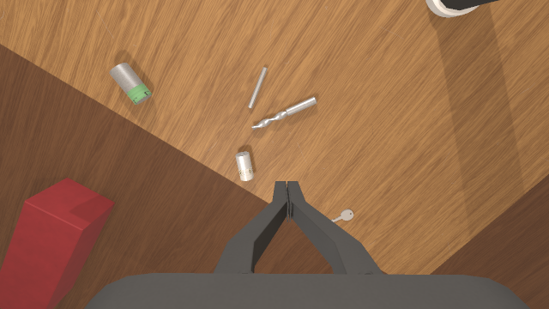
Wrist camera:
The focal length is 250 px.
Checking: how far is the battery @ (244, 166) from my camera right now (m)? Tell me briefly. Depth: 0.461 m.
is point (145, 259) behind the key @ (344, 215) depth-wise yes
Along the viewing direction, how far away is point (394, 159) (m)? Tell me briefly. About 0.475 m.
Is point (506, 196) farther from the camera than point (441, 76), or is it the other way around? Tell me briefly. The farther one is point (506, 196).
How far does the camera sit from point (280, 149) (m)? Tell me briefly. 0.475 m, roughly.
